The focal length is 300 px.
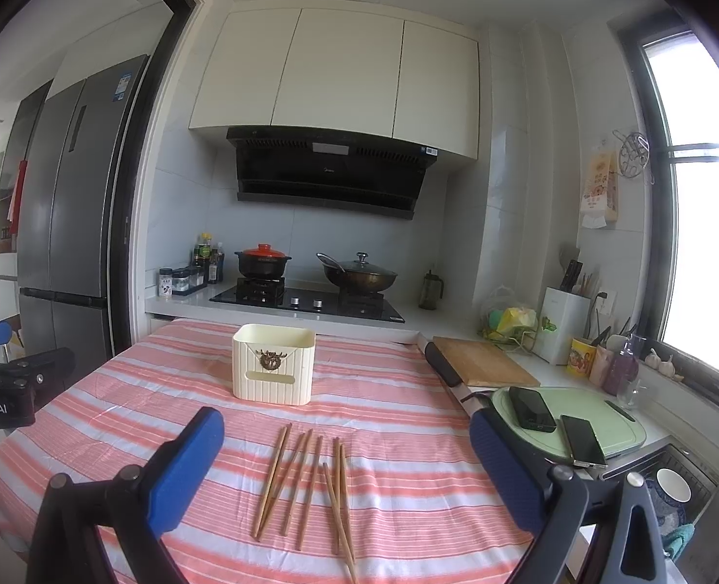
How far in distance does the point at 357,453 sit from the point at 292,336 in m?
0.31

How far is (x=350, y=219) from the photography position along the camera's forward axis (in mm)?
1514

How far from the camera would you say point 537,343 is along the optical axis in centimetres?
92.7

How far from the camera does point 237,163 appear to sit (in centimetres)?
124.2

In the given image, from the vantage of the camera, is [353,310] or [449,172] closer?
[353,310]

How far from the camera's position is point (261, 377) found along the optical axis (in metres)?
0.53

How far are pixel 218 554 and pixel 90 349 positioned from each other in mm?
1191

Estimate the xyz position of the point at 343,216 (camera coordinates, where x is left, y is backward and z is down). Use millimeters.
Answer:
(81, -1510, -391)

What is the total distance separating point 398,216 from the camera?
1.46 meters

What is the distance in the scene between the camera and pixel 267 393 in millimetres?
538

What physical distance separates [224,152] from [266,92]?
20.18 inches

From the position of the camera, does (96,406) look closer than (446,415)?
Yes

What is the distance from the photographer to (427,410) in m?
0.60

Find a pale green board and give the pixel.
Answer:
(619, 421)

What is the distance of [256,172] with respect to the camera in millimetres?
1283

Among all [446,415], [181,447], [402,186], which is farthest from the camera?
[402,186]

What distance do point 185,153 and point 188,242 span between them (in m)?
0.43

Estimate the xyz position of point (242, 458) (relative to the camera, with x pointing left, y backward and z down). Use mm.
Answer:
(174, -370, 246)
